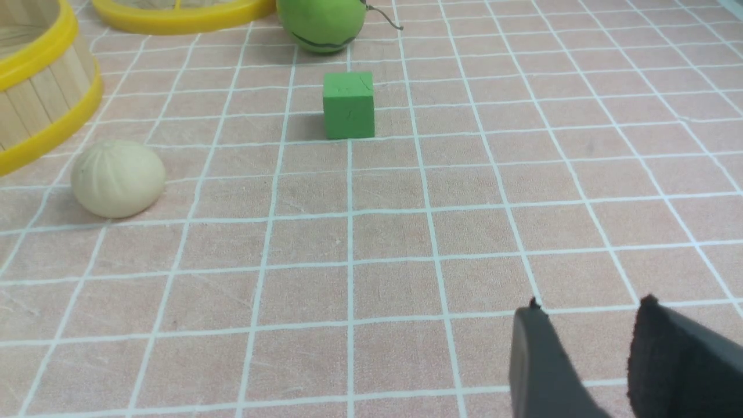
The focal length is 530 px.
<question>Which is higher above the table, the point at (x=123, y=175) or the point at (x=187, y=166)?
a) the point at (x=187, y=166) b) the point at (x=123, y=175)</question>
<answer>b</answer>
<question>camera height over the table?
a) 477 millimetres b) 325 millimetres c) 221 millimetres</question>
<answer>c</answer>
